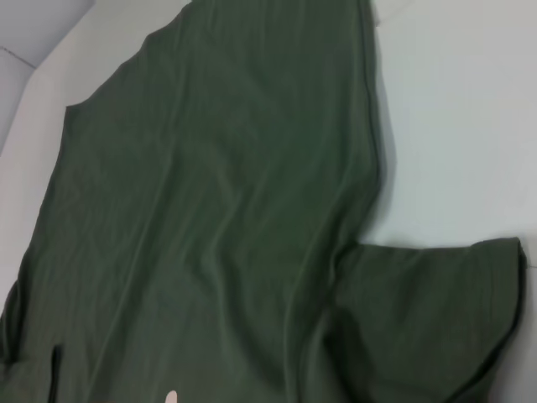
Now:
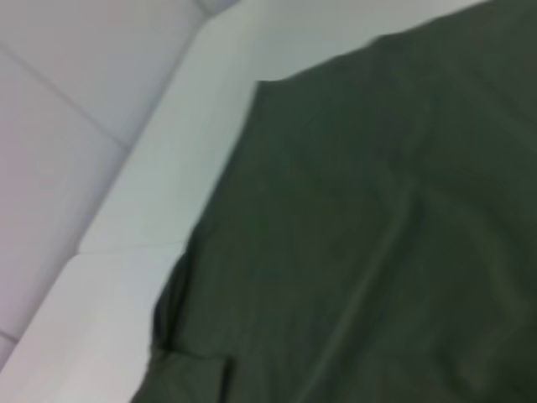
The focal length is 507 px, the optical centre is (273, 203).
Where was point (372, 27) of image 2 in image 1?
[144, 31]
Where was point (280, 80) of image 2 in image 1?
[86, 100]
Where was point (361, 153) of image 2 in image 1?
[141, 134]
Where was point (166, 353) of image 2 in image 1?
[7, 366]
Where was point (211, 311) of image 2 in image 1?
[43, 316]
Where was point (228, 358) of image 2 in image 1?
[57, 346]
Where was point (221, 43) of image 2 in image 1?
[42, 88]
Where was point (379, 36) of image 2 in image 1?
[148, 35]
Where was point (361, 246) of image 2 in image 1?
[143, 207]
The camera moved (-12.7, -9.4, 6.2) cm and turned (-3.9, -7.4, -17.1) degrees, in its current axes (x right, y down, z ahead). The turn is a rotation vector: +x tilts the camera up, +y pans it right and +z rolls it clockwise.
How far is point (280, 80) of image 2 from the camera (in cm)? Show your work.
Match in image 1: (86, 100)
Lens distortion: small
Corrected for the turn = (86, 100) rotated by (3.9, 7.4, 17.1) degrees = (196, 28)
Shift in x = 196 − 280 = -84 px
Pixels from centre = 196 − 273 = -77 px
Depth = (focal length × move right − pixels from centre × move ahead) / shift = (507 × (-12.7) − (-77) × 6.2) / (-84) = (-6438.9 − (-477.4)) / (-84) = -5961.5 / (-84) = 71.0 cm
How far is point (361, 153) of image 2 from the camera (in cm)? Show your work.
Match in image 1: (141, 134)
Lens distortion: small
Corrected for the turn = (141, 134) rotated by (3.9, 7.4, 17.1) degrees = (238, 75)
Shift in x = 238 − 361 = -123 px
Pixels from centre = 238 − 273 = -35 px
Depth = (focal length × move right − pixels from centre × move ahead) / shift = (507 × (-12.7) − (-35) × 6.2) / (-123) = (-6438.9 − (-217)) / (-123) = -6221.9 / (-123) = 50.6 cm
